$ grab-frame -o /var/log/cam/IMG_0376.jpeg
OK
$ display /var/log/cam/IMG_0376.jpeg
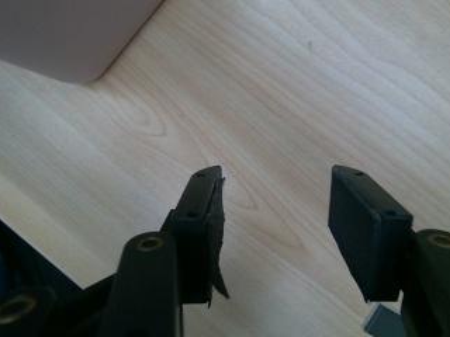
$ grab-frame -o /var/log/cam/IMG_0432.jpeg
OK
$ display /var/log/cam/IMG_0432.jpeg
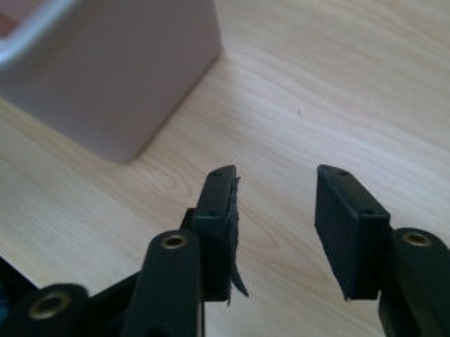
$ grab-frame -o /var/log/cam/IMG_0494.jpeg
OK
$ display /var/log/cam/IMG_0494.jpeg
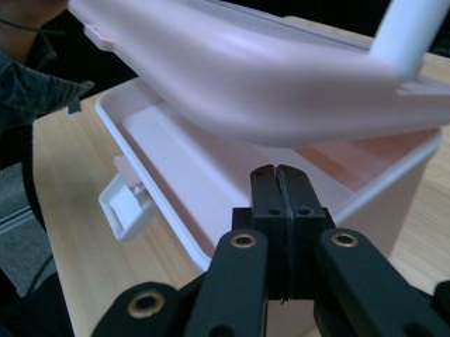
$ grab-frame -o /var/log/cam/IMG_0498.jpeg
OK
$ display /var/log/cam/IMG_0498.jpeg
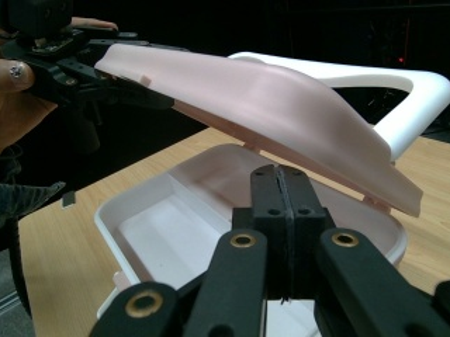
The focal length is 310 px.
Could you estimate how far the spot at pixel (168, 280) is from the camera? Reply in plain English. Its depth is about 232 mm.
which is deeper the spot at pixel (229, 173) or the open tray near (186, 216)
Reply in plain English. The more distant is the spot at pixel (229, 173).
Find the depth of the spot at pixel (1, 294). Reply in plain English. The depth is 1289 mm.
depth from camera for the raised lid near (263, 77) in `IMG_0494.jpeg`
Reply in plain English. The raised lid near (263, 77) in `IMG_0494.jpeg` sits about 71 mm away.
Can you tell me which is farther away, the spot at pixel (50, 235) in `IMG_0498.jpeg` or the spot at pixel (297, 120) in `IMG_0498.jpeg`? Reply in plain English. The spot at pixel (50, 235) in `IMG_0498.jpeg` is further away.
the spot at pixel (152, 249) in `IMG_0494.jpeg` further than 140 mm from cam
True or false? True
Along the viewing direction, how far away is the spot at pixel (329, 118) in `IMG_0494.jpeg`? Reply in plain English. I'd estimate 80 mm.
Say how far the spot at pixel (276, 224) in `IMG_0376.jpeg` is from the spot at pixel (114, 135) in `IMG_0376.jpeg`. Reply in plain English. Estimated: 122 mm.
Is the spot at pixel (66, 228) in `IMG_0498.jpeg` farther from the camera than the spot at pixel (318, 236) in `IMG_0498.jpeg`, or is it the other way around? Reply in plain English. Farther: the spot at pixel (66, 228) in `IMG_0498.jpeg`
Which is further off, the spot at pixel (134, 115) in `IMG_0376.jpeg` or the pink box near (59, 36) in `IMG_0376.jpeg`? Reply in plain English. The spot at pixel (134, 115) in `IMG_0376.jpeg` is further away.
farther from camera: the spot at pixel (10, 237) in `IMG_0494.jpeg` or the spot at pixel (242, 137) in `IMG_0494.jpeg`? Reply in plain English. The spot at pixel (10, 237) in `IMG_0494.jpeg` is more distant.
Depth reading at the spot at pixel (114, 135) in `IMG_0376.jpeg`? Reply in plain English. I'd say 211 mm.
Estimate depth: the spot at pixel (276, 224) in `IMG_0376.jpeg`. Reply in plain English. Roughly 198 mm.
